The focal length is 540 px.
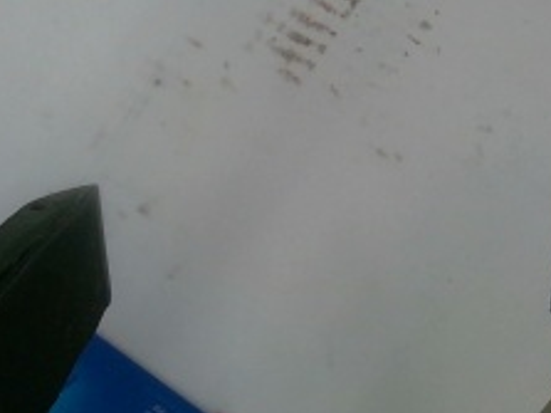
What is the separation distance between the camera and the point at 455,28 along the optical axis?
0.31m

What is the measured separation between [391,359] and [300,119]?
0.16 meters

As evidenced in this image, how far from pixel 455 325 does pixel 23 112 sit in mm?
298

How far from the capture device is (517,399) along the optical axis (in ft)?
1.08

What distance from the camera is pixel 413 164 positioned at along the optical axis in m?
0.32

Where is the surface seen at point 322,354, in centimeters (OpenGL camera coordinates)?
(2.9, -9.1, -33.5)

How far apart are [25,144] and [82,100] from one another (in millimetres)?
47

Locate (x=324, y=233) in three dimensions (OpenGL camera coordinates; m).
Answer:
(0.030, -0.016, -0.327)

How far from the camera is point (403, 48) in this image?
0.31 metres

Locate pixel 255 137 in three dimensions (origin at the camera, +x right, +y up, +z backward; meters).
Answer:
(-0.012, 0.042, -0.324)

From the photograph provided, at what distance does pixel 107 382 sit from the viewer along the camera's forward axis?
309 millimetres

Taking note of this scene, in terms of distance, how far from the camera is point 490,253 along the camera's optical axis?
321mm

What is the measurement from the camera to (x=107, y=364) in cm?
32.3

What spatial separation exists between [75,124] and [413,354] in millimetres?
252

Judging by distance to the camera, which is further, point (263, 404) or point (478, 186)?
point (263, 404)

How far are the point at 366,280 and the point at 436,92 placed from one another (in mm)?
119

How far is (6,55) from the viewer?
0.33 m

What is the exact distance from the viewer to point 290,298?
0.33m

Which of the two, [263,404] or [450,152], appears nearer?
[450,152]

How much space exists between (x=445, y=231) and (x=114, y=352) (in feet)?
0.71
